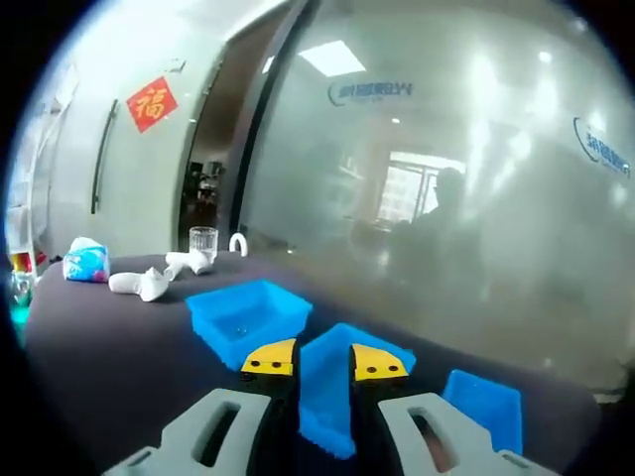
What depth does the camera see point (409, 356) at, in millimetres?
Approximately 224 mm
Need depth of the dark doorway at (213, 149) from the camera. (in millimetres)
Approximately 1252 mm
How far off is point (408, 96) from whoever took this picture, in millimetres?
Approximately 364 mm
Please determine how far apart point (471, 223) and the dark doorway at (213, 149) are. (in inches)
Approximately 62.2 in
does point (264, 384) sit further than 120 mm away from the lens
No
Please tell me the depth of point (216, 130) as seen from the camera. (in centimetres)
Approximately 120.2 cm
